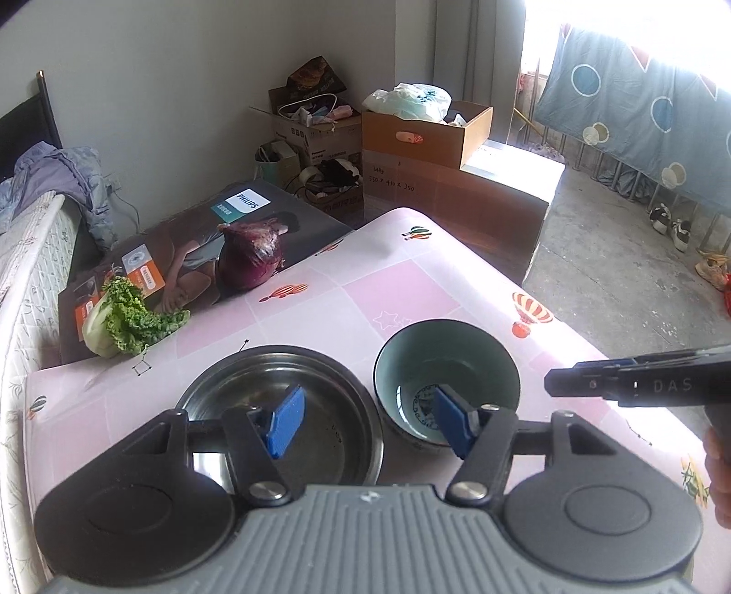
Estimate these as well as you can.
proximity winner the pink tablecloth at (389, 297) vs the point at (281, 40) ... The pink tablecloth at (389, 297)
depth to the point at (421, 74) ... 109.0cm
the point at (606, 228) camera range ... 133.7cm
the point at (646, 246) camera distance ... 124.2cm
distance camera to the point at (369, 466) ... 20.3cm
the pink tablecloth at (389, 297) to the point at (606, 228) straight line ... 154.4cm
